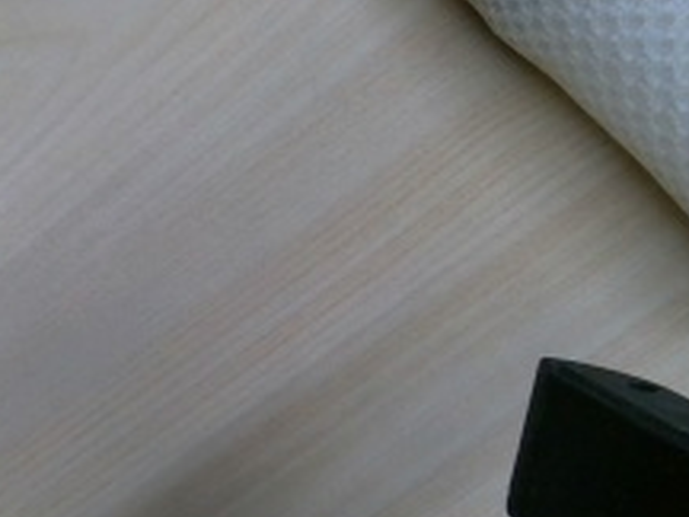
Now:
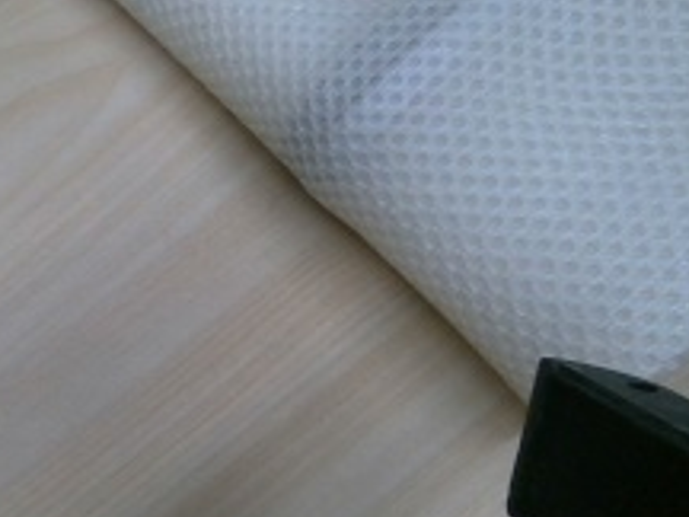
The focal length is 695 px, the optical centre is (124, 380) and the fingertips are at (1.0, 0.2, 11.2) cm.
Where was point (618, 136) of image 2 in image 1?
out of view
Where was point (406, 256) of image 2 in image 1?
[607, 112]
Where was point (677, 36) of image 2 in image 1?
out of view
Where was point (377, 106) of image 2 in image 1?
out of view
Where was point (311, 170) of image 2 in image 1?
[496, 5]
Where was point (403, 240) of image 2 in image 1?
[605, 94]
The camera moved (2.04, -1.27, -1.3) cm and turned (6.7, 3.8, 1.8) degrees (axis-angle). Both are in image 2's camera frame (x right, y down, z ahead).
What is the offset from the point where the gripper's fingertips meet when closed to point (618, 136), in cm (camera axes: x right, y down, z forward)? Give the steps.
Same point in image 1: out of view, so can't triangulate
Estimated depth: about 15.0 cm
Right of the camera = (x - centre x) * depth / focal length = (618 - 124) * 15.0 / 695 = 10.7 cm
Down from the camera = (y - centre y) * depth / focal length = (136 - 380) * 15.0 / 695 = -5.3 cm
From the fingertips = (right, down, depth) - fingertips = (10.7, -5.3, 15.0) - (1.0, 0.2, 11.2) = (9.7, -5.5, 3.8) cm
Would the fingertips close on that exact spot? no
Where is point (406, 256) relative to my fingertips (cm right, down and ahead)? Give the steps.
Same point in image 1: (607, 112)
Lens distortion: small
With the camera's turn undone = (607, 112) rotated by (-6.7, -3.8, -1.8) degrees = (519, 198)
Shift in x = 519 - 406 = 113 px
Pixels from centre = 519 - 124 = 395 px
Depth = (focal length * move right - pixels from centre * move ahead) / shift = (695 * 2.04 - 395 * (-1.3)) / 113 = (1417.8 - (-513.5)) / 113 = 1931.3 / 113 = 17.1 cm
Right of the camera = (x - centre x) * depth / focal length = (406 - 124) * 17.1 / 695 = 6.9 cm
Down from the camera = (y - centre y) * depth / focal length = (256 - 380) * 17.1 / 695 = -3.1 cm
From the fingertips = (right, down, depth) - fingertips = (6.9, -3.1, 17.1) - (1.0, 0.2, 11.2) = (5.9, -3.3, 5.9) cm
Would the fingertips close on that exact spot? no
